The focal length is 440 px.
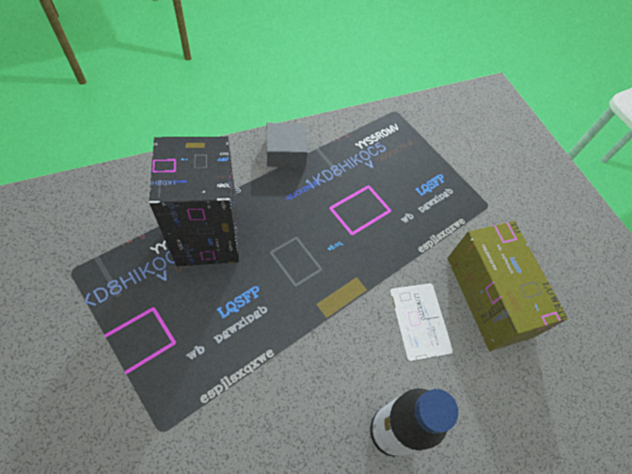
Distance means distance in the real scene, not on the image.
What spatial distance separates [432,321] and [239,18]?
1808mm

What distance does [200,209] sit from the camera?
418mm

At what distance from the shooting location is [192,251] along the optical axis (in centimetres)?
48.8

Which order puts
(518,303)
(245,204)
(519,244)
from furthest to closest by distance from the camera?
(245,204) > (519,244) > (518,303)

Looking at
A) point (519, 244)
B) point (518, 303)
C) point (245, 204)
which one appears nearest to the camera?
point (518, 303)

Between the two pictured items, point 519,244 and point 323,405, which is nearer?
point 323,405

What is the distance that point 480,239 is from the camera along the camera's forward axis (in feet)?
1.593

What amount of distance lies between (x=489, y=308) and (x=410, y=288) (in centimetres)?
9.4

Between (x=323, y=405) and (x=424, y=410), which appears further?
(x=323, y=405)

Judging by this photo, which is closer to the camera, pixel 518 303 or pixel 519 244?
pixel 518 303

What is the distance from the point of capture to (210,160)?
1.407ft

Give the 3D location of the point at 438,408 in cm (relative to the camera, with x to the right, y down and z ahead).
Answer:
(9.1, 12.7, 32.2)

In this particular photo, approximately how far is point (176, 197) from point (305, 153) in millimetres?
213

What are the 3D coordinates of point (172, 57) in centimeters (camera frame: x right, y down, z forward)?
(-54.9, -69.1, 177.2)

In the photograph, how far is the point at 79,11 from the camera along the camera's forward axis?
1844 millimetres

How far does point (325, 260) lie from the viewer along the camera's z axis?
1.755ft

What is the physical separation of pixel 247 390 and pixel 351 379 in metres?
0.107

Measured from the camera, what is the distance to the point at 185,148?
43.3cm

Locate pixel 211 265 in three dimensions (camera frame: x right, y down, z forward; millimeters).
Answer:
(-119, 33, 520)

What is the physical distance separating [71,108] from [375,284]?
1495mm

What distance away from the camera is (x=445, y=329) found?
50.5 centimetres

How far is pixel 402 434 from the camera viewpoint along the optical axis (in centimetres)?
35.0

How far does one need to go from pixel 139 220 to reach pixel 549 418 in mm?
515
